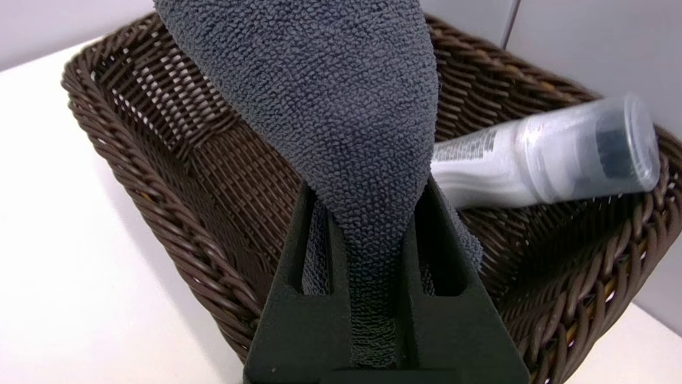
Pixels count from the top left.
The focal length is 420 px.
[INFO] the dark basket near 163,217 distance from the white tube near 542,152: 15.8 centimeters.
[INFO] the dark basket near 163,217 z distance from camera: 16.7 centimeters.
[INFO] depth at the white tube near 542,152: 18.0 centimeters.
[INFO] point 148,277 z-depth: 27.0 centimeters.
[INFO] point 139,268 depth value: 27.3 centimeters.
